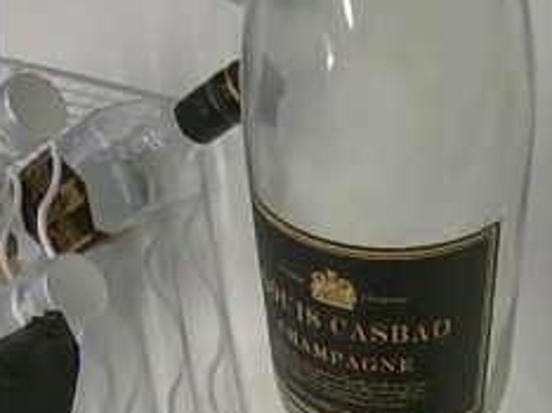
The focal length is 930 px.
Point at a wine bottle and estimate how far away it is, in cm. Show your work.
Location: (128, 156)
Opposite edges: (111, 107), (165, 207)
Span in pixels = √((165 − 111)² + (207 − 107)²) = 114 px
Actual span ≈ 7.3 cm
Distance = focal length × actual span / span in pixels = 930 × 7.3 / 114 = 59.6 cm
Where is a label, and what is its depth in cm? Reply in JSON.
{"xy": [376, 329], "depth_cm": 23.3}
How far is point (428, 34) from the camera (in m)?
0.21
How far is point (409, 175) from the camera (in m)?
0.22
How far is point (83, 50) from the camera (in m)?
0.69
